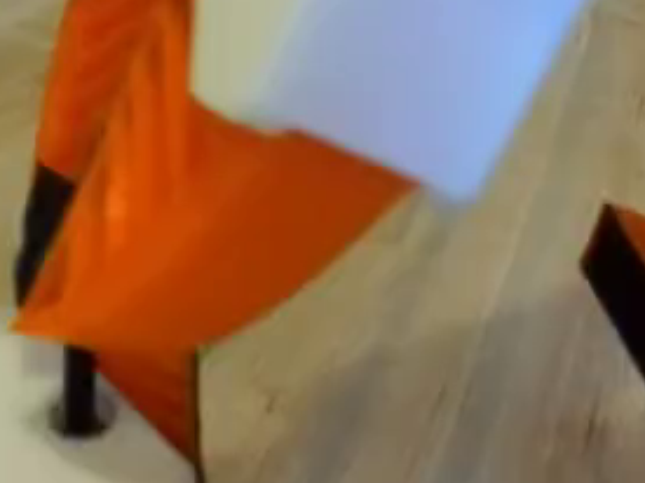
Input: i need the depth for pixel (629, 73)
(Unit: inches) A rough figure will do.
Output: 27in
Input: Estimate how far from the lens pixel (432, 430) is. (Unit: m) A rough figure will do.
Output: 0.37m
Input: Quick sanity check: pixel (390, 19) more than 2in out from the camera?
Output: Yes
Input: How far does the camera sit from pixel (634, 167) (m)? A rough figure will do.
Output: 0.57m
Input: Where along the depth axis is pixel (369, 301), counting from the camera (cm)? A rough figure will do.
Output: 43cm
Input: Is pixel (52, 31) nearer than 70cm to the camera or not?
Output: Yes
